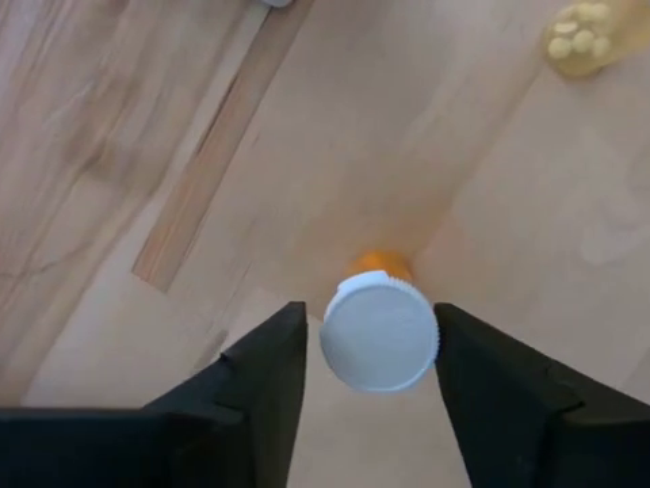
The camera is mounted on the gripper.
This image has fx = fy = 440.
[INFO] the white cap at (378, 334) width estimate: 23 millimetres.
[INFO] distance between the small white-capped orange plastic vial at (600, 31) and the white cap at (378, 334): 125 millimetres.
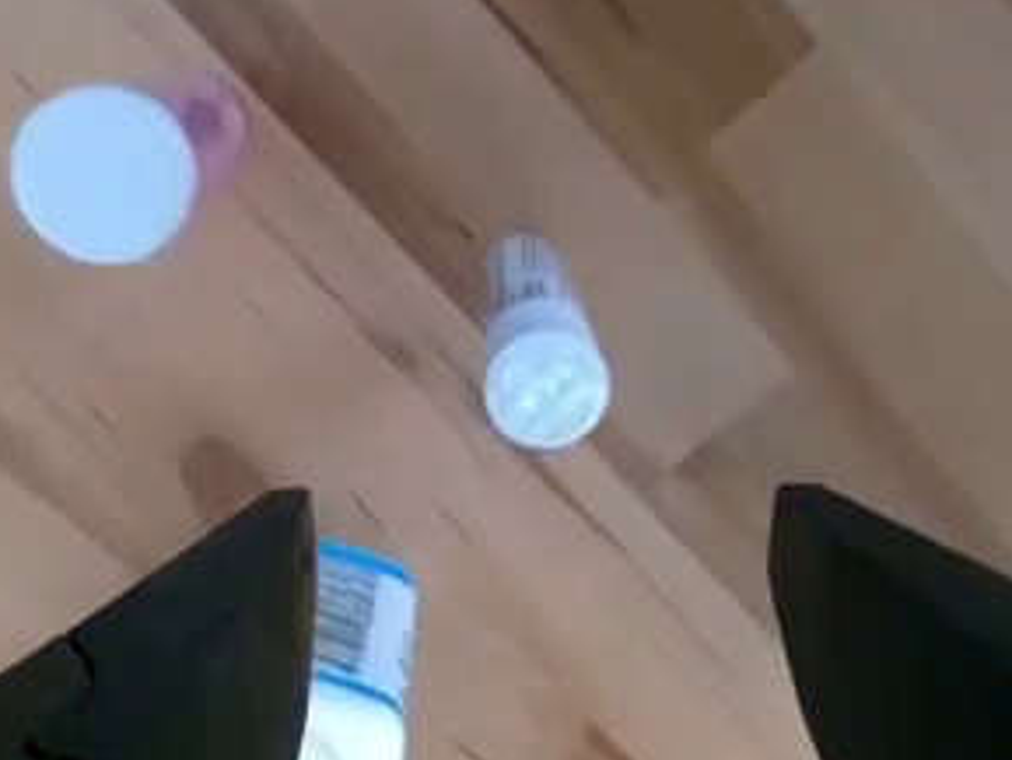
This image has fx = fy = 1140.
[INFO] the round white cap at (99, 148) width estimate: 26 millimetres.
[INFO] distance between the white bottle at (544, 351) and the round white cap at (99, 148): 71 millimetres.
